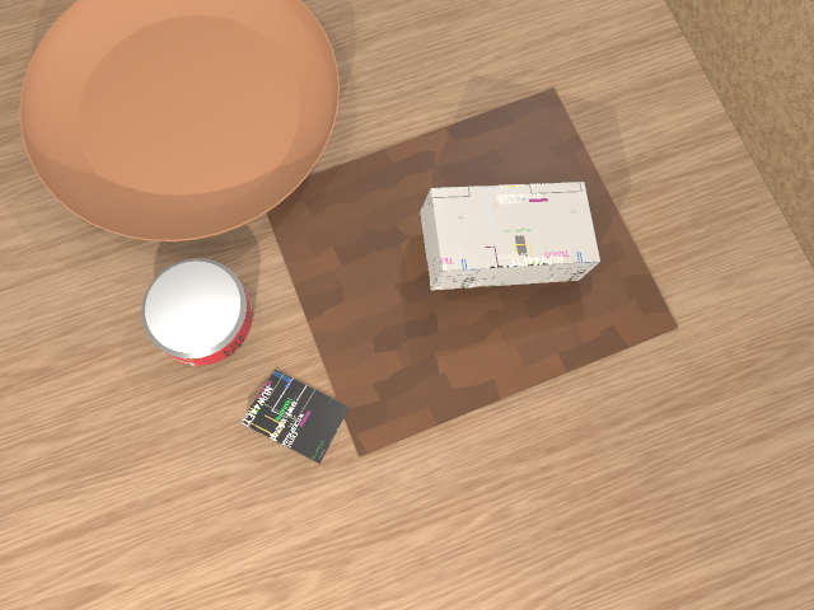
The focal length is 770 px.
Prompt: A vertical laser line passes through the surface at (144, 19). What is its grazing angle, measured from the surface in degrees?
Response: 66

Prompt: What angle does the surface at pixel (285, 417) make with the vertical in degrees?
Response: 72

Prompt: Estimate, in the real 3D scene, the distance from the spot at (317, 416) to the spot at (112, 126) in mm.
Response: 328

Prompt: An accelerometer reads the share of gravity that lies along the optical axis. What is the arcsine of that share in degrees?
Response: 74

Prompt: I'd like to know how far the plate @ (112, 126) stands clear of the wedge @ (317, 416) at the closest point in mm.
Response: 122

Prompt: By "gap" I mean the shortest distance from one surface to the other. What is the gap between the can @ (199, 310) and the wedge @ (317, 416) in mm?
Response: 35

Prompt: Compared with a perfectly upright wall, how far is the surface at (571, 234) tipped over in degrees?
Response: 80

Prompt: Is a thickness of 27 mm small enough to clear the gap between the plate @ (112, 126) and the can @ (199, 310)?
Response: no

